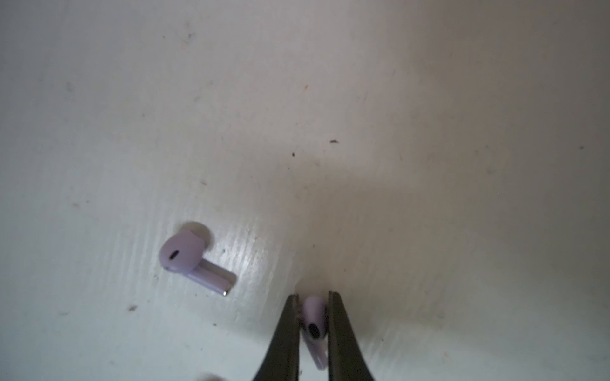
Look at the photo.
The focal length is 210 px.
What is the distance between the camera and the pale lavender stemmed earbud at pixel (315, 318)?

about 88 mm

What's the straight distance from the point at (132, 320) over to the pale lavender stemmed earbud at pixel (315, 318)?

about 84 mm

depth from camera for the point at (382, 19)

about 83 mm

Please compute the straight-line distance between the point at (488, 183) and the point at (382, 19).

about 77 mm

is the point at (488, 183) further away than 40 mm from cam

yes

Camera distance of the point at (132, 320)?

about 98 mm

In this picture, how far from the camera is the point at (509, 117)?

about 88 mm

